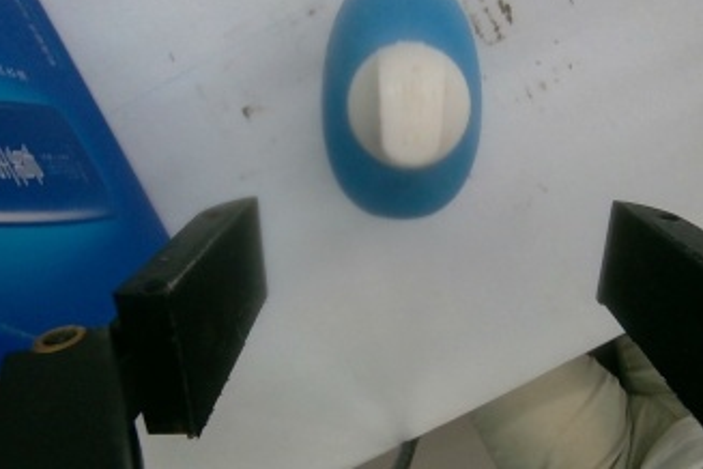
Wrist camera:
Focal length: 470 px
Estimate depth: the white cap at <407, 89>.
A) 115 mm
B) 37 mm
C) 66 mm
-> A
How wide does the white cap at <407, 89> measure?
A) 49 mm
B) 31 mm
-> B
